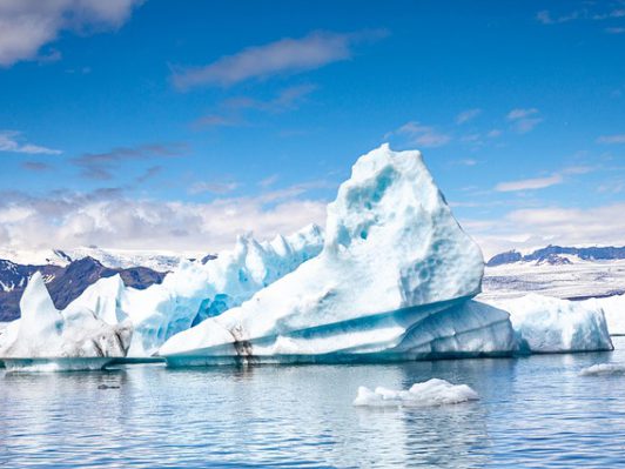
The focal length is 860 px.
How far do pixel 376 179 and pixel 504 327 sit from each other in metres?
8.52

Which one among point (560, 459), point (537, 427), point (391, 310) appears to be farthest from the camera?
point (391, 310)

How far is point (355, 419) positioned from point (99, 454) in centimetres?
549

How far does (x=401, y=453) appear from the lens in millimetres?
13498

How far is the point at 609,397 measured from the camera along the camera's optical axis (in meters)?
20.3

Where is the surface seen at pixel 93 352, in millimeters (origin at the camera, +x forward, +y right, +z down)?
(39107, -9959, 5340)

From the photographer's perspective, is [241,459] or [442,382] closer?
[241,459]

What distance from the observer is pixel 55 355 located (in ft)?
128

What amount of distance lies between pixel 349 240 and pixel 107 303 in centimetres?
2364

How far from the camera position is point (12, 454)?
1531 cm

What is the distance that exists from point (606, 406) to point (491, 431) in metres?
4.55

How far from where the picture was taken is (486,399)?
21.0 m

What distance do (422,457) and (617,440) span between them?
3.58m

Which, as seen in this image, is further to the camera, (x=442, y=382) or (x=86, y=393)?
(x=86, y=393)

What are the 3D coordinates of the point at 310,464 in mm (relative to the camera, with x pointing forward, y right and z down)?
(13086, -27, 3504)

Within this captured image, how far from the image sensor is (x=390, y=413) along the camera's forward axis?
1844 centimetres

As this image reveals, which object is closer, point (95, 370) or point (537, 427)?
point (537, 427)

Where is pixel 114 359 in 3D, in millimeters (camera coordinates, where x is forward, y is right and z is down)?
(41482, -9544, 6005)

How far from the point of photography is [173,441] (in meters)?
16.2

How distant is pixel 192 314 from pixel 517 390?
31.3 metres

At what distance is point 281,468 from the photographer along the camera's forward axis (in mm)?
12883

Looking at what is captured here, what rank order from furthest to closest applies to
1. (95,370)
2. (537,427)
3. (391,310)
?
(95,370)
(391,310)
(537,427)

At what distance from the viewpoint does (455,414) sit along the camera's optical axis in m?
17.9
